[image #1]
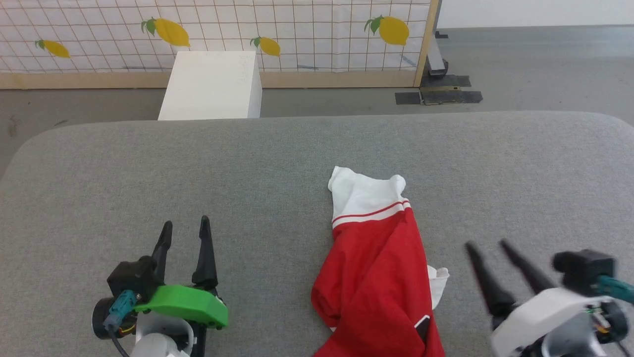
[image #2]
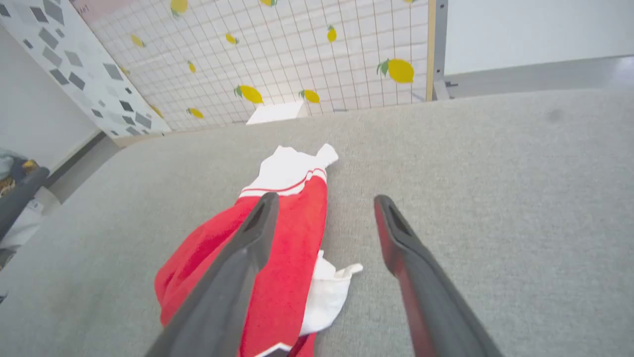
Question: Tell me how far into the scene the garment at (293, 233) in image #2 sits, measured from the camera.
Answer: 22 centimetres.

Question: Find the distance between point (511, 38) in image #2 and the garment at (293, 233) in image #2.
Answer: 106 centimetres.

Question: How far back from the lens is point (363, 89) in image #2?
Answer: 90 centimetres.

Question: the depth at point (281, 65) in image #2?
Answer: 90 centimetres.

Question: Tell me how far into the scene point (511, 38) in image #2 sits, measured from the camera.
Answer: 82 centimetres.

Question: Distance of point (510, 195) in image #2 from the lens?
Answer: 23 centimetres.

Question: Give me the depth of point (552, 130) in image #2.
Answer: 28 centimetres.

